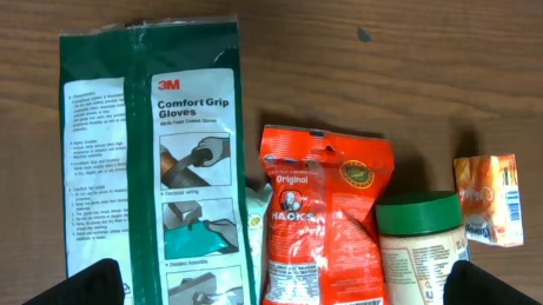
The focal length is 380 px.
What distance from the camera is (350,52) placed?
1.129ft

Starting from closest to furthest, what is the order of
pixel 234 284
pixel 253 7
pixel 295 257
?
pixel 234 284 < pixel 295 257 < pixel 253 7

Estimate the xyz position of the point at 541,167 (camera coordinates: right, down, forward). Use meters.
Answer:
(0.270, 0.015, 0.373)

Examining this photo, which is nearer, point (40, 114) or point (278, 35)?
point (40, 114)

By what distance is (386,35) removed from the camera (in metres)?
0.352

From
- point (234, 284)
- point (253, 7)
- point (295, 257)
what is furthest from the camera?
point (253, 7)

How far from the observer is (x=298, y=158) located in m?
0.303

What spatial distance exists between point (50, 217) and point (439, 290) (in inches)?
11.49

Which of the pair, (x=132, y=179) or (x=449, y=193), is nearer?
(x=132, y=179)

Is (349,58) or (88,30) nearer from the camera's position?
(88,30)

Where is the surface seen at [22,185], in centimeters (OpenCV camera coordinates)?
(-18.4, 2.4, 28.7)

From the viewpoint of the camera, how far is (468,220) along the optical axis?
33.1 cm

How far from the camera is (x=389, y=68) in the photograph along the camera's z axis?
1.149ft

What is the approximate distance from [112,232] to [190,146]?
3.18 inches

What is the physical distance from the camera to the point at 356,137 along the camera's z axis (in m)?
0.320

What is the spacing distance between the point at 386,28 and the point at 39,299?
0.349m

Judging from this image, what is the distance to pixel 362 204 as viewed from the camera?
29.9 cm

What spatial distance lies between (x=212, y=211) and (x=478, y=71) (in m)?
0.291

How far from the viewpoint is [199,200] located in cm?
26.8

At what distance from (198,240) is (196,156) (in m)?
0.059

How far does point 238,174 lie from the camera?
0.277m

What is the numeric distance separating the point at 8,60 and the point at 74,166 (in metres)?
0.098

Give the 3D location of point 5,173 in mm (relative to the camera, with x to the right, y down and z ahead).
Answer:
(-196, 16, 285)
